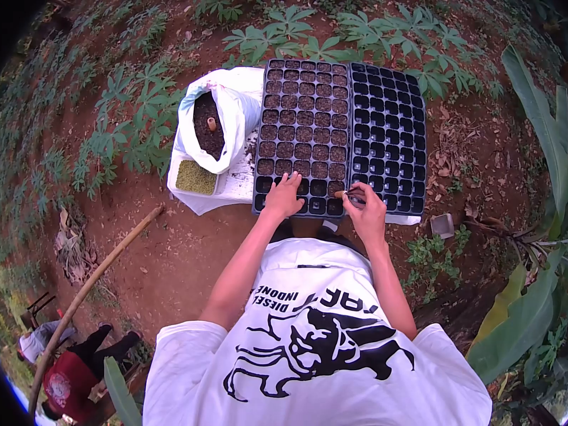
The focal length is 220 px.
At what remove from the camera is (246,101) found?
1.854 ft

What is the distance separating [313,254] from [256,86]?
1.946 ft

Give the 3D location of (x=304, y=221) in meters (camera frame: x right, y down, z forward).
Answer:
(0.132, 0.057, 1.394)

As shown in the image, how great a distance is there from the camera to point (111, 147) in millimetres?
699

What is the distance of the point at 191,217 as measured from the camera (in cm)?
148.5

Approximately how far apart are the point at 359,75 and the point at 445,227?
119.9 cm

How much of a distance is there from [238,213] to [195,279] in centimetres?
63.1

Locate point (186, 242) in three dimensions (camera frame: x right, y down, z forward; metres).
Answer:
(-0.740, 0.215, 1.523)

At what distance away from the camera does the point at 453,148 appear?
1193 millimetres

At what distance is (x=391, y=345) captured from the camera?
0.719 ft

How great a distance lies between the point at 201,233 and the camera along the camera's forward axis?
58.79 inches

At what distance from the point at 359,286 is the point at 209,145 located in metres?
0.50

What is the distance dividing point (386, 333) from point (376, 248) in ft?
0.67

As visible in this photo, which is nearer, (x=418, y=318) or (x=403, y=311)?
(x=403, y=311)

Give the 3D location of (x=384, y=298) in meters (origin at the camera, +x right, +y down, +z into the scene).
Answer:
(0.204, 0.175, 0.387)

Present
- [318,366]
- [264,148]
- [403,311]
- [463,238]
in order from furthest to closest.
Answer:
[463,238] → [264,148] → [403,311] → [318,366]

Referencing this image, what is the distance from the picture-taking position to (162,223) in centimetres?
147.7

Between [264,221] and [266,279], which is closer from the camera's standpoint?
[266,279]

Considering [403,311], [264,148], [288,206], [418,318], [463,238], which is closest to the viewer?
[403,311]

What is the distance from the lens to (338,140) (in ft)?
1.98

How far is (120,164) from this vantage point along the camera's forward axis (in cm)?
136.3

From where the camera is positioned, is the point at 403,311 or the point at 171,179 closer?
the point at 403,311

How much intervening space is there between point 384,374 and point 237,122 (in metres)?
0.59
